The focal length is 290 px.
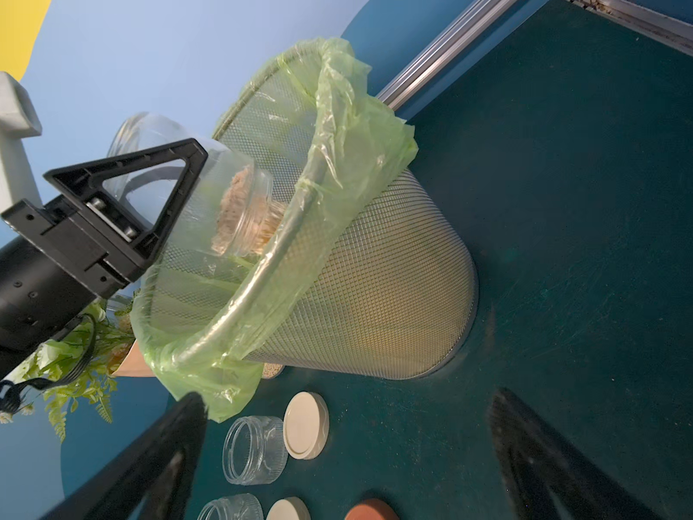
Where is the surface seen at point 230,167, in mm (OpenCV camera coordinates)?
(-88, -66, 215)

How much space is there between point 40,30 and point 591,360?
0.75 m

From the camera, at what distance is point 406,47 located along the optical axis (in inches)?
17.88

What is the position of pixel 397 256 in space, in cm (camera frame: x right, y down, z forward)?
(4.0, -0.4, 22.7)

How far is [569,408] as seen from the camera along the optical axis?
26.7cm

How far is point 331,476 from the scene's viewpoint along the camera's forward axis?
0.40 meters

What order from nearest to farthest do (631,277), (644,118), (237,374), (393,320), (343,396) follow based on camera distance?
1. (237,374)
2. (393,320)
3. (631,277)
4. (644,118)
5. (343,396)

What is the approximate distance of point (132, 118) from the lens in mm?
191

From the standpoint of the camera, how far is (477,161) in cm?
41.2

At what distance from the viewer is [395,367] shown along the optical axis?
0.30 m

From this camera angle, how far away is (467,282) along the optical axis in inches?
12.94

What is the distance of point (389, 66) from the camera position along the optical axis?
1.548 feet

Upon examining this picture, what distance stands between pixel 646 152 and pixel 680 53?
0.362 ft

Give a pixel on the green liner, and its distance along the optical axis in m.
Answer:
[351, 113], 0.154 m

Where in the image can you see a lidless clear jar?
(211,180)

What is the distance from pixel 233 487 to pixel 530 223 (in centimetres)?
59.0

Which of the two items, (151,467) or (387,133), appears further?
(387,133)

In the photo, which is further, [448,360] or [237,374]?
[448,360]

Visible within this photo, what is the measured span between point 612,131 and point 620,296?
17.0 cm
